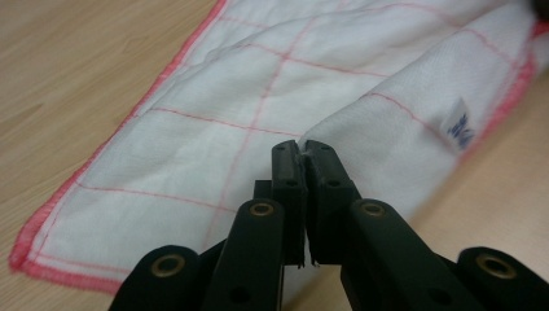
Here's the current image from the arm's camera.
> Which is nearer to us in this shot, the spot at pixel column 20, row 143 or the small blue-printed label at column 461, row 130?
The small blue-printed label at column 461, row 130
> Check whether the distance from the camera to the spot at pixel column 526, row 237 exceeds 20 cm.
No
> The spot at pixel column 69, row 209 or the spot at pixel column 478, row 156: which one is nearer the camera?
The spot at pixel column 478, row 156
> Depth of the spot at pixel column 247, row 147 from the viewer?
14.8 cm
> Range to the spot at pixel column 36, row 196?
15.4 cm
